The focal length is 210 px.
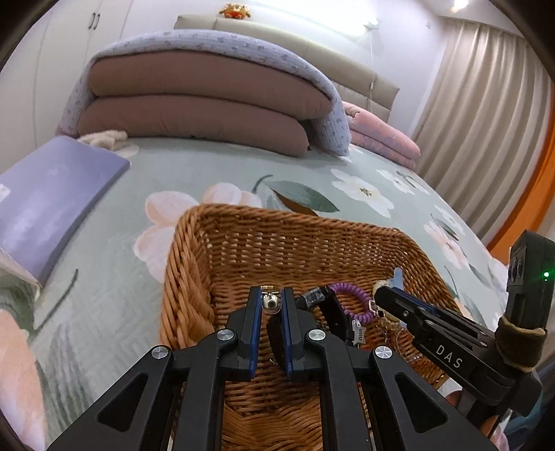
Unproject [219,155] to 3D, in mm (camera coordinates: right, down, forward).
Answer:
(-112, -168, 409)

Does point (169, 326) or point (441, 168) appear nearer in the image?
point (169, 326)

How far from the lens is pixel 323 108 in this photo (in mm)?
486

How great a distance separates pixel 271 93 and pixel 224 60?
0.457 feet

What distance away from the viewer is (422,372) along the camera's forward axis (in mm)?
139

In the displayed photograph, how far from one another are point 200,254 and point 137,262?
0.261 feet

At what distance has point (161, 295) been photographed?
0.545 ft

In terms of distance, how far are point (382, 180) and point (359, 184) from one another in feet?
0.708

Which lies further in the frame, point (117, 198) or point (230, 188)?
point (230, 188)

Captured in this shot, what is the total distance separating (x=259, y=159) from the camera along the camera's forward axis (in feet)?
1.488

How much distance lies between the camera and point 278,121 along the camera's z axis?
47.6 cm

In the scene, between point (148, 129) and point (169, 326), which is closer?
point (169, 326)

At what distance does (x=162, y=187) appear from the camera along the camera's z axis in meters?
0.278

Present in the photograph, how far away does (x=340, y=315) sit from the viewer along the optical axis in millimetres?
152

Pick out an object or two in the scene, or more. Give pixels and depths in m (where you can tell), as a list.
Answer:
- lilac box [45, 201]
- small silver pendant [270, 303]: 0.113 m
- wicker basket [194, 264]: 0.144 m

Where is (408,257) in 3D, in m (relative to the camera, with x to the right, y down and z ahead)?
(0.181, 0.026, 0.245)

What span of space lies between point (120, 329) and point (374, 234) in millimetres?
277

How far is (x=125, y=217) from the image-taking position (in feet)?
0.705
